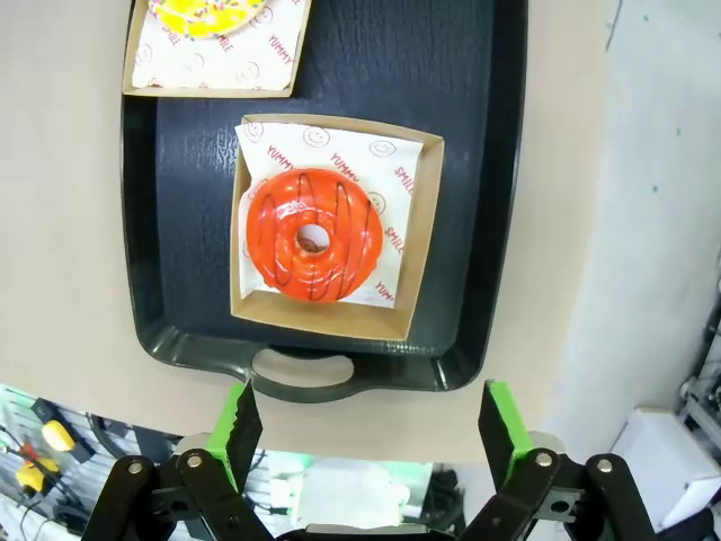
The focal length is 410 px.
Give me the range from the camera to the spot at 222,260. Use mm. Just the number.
311
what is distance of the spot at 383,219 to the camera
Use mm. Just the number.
293
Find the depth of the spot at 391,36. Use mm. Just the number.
253
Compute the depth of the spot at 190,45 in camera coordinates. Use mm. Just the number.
247
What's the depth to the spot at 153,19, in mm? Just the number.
225
